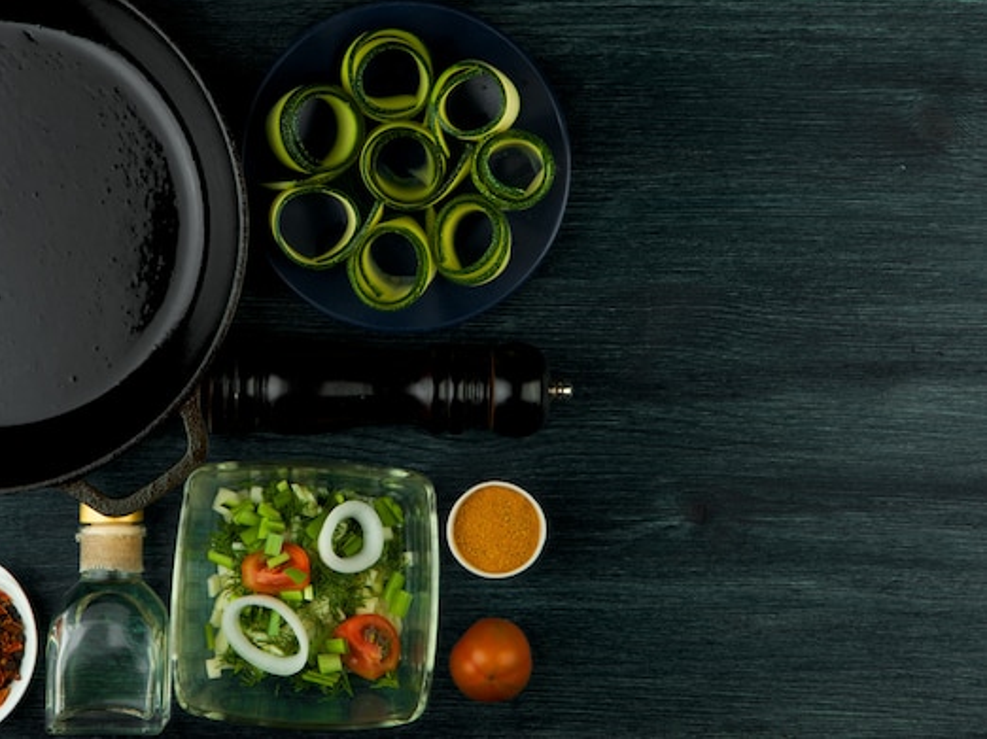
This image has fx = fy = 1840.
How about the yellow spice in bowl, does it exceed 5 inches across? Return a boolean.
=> false
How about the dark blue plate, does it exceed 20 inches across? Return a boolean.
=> false
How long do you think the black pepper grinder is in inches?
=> approx. 7.9 inches
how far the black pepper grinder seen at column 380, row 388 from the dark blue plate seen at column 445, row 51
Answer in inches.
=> approx. 7.6 inches
